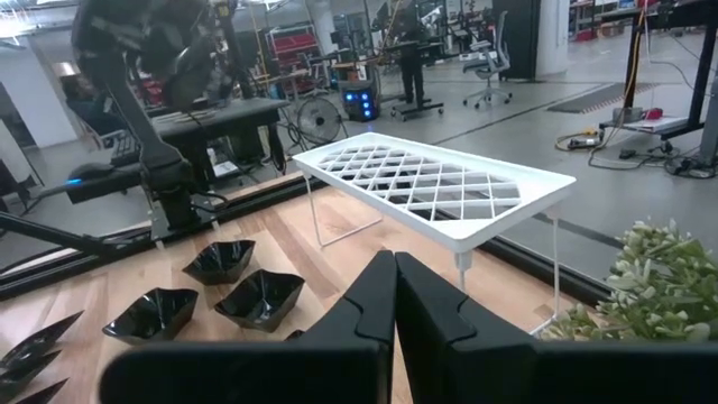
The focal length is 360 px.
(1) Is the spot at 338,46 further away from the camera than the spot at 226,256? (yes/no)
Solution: Yes.
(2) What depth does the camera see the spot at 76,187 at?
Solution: ~97cm.
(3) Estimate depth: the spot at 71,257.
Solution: ~66cm.
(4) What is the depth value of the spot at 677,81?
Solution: ~332cm.
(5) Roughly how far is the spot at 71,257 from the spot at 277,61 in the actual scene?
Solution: ~326cm.
